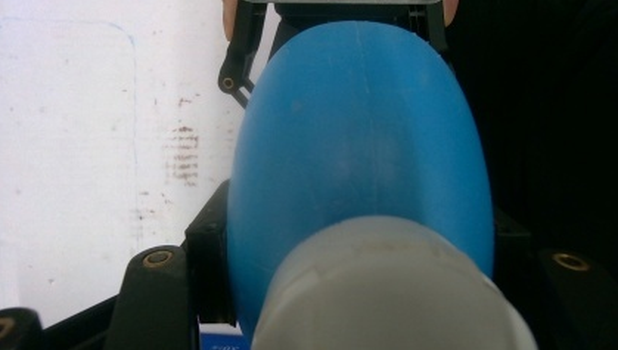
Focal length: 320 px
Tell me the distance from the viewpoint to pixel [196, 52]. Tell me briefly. Roughly 0.378 metres.
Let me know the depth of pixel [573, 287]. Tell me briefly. Its depth is about 0.068 metres.
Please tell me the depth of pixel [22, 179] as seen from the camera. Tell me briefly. About 0.399 metres from the camera.
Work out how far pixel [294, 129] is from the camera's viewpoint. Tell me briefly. The depth is 0.079 metres.
